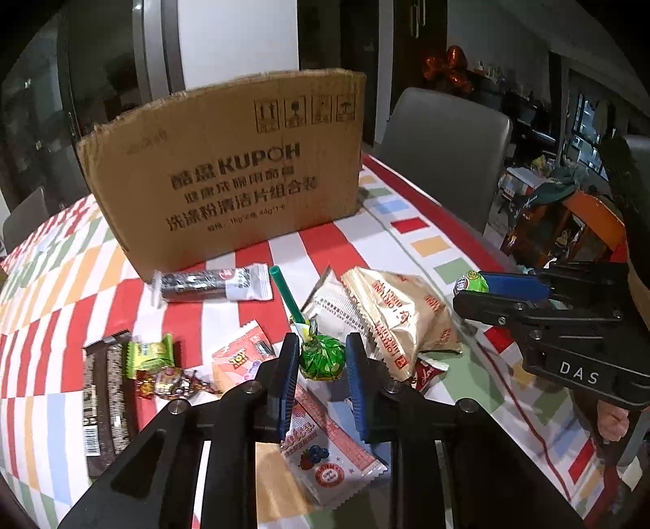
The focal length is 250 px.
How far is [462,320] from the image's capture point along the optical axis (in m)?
0.170

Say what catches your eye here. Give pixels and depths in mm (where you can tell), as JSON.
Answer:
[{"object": "dark bar", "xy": [104, 391]}, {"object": "beige packet", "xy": [402, 313], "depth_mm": 121}, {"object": "cardboard box", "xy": [228, 171], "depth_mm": 166}, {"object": "green lollipop", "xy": [323, 358], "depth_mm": 116}, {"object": "bench", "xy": [354, 244], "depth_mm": 230}]

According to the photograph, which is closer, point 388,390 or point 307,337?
point 388,390

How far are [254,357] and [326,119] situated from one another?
0.586 feet

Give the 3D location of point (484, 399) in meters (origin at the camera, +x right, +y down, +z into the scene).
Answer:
(0.108, 0.082, 0.126)

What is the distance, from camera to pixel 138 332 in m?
0.164

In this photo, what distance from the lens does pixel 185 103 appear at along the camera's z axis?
114mm

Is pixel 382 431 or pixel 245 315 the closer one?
pixel 382 431

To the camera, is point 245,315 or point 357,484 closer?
point 357,484

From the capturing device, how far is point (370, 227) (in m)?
0.248

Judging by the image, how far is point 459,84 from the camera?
5.008 ft

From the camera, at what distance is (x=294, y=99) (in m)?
0.146

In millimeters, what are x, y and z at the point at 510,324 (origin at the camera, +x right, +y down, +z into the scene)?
(96, 24, 100)

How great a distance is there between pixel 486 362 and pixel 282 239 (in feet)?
0.677

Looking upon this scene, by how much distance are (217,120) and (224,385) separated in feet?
0.576

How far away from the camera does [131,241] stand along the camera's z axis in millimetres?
162

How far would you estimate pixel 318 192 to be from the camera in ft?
0.716

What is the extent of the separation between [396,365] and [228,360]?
10.1 centimetres
